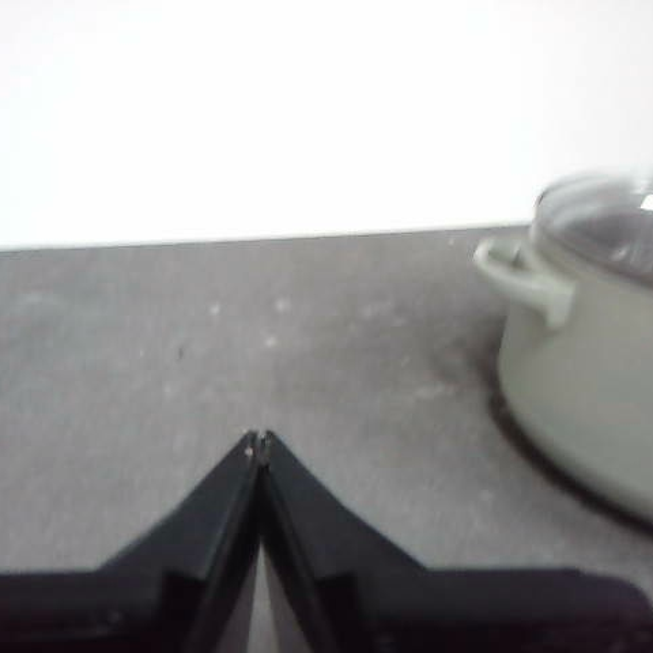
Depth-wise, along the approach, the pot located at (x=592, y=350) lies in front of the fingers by 17.6 cm.
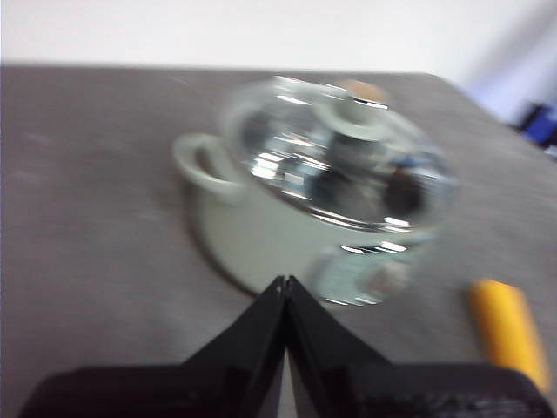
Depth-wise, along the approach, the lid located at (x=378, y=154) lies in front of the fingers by 29.6 cm.
